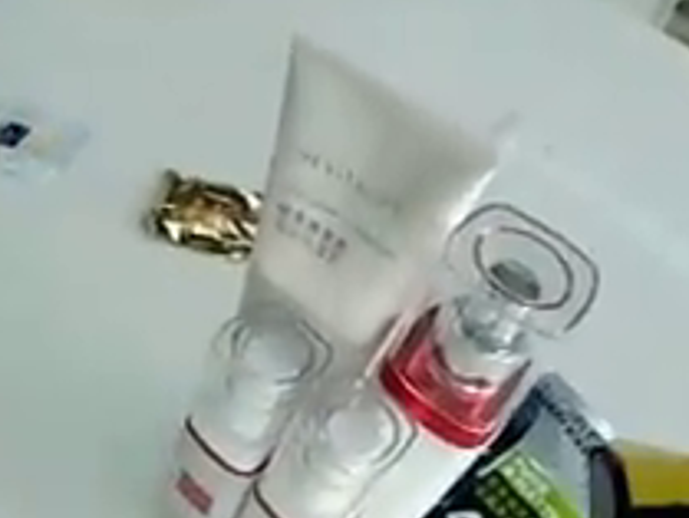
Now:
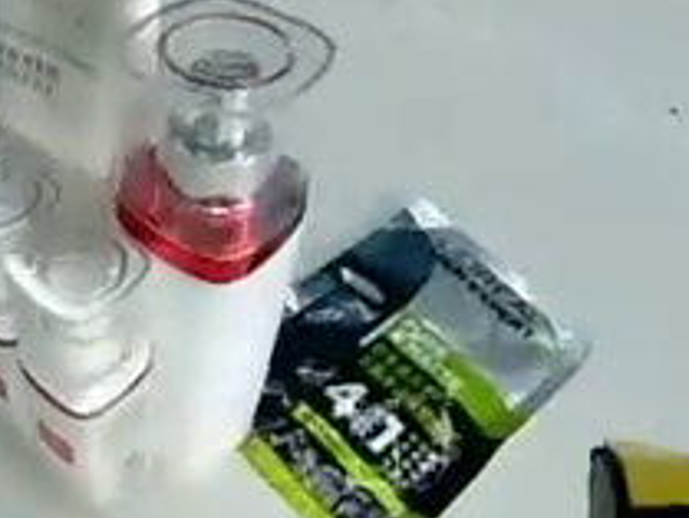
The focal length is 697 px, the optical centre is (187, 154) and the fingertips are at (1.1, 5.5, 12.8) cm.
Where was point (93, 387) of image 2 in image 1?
out of view
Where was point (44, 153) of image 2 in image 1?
[307, 310]
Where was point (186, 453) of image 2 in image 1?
out of view
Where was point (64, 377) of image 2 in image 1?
[305, 513]
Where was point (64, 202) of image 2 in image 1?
[335, 363]
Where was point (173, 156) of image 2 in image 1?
[449, 341]
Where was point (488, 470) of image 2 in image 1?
out of view
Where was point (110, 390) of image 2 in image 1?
out of view
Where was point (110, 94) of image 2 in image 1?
[398, 275]
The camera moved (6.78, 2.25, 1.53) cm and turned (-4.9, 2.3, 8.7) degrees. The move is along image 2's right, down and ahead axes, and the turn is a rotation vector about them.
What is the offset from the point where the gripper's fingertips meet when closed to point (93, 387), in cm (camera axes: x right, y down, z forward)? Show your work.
In image 1: out of view, so can't triangulate
Depth ≈ 16.2 cm
Right of the camera ≈ -2.3 cm
Down from the camera ≈ 5.7 cm
Offset = (right, down, depth) − fingertips = (-2.3, 5.7, 16.2) − (1.1, 5.5, 12.8) = (-3.4, 0.2, 3.4) cm
Between the fingers? no
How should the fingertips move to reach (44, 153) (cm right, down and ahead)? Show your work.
In image 1: (307, 310)
Lens distortion: small
Without the rotation = (307, 310) rotated by (4.9, -2.3, -8.7) degrees = (294, 231)
Parallax in x = 294 − 44 = 250 px
Pixels from centre = 294 − 187 = 107 px
Depth = (focal length × move right − pixels from centre × move ahead) ÷ parallax = (697 × 6.78 − 107 × 1.53) ÷ 250 = (4725.66 − 163.71) ÷ 250 = 4561.95 ÷ 250 = 18.2 cm
Right of the camera = (x − centre x) × depth ÷ focal length = (44 − 187) × 18.2 ÷ 697 = -3.7 cm
Down from the camera = (y − centre y) × depth ÷ focal length = (153 − 154) × 18.2 ÷ 697 = 0.0 cm
Offset = (right, down, depth) − fingertips = (-3.7, 0.0, 18.2) − (1.1, 5.5, 12.8) = (-4.8, -5.5, 5.4) cm
Between the fingers? no
